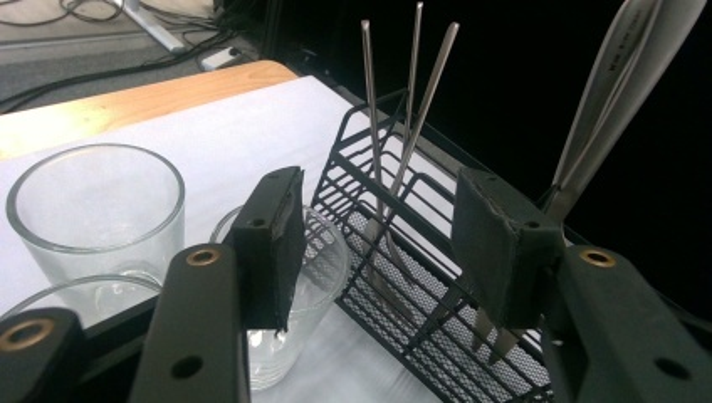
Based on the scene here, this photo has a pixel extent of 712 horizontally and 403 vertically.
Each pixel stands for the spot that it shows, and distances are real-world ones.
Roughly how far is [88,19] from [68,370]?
6.660ft

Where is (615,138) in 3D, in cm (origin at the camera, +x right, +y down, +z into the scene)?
(13.0, -3.1, 18.1)

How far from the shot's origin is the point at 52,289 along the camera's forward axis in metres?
0.123

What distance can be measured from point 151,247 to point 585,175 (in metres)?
0.212

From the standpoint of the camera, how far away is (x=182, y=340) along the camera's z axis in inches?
2.12

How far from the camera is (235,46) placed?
1731mm

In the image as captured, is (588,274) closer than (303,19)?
Yes

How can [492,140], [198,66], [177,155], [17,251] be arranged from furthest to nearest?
1. [198,66]
2. [492,140]
3. [177,155]
4. [17,251]

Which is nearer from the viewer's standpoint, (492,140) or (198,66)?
(492,140)

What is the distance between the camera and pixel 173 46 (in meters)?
1.589

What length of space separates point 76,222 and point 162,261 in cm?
4.9

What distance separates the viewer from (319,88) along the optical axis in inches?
18.88

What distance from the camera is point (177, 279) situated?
66mm

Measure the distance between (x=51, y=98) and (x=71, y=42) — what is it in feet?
1.205

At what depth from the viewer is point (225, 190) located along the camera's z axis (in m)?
0.315

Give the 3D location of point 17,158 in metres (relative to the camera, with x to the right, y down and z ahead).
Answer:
(-0.258, -0.032, 0.276)

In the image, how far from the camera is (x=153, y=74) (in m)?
1.438

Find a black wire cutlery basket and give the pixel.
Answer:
[420,252]
